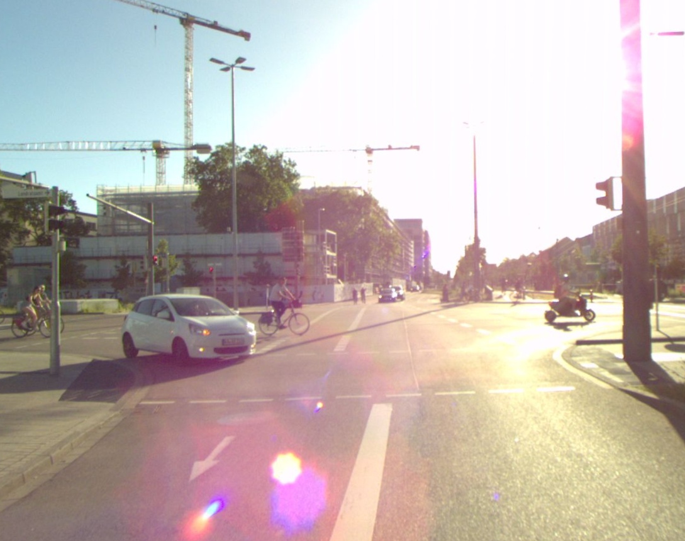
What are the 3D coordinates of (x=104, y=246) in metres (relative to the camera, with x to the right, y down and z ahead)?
(-29.65, -2.94, 76.86)

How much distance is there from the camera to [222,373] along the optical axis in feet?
38.5

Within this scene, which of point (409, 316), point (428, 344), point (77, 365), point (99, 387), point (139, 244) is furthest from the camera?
point (139, 244)

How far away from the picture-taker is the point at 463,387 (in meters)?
8.79

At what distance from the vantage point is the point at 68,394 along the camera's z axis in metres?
9.99

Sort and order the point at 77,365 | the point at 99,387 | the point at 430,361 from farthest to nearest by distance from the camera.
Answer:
the point at 77,365
the point at 430,361
the point at 99,387

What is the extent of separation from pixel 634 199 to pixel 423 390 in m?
4.90

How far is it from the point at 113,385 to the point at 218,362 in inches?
79.2

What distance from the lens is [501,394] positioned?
7.97 metres

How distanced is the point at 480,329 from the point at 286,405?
12.1 m

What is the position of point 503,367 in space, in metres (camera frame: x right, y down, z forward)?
(3.08, 1.82, 10.40)

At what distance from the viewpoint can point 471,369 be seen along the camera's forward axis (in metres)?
10.4

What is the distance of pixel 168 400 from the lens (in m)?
9.25

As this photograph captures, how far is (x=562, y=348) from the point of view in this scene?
496 inches

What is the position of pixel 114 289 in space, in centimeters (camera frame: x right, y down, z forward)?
(-2761, 250, 7455)

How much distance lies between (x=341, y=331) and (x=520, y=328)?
242 inches

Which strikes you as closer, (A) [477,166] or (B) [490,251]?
(A) [477,166]

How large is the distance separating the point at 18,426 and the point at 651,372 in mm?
9270

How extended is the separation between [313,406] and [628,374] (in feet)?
16.8

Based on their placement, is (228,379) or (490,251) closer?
(228,379)

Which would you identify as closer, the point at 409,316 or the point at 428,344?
the point at 428,344

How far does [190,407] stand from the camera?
8.69 meters

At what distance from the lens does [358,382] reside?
979 centimetres
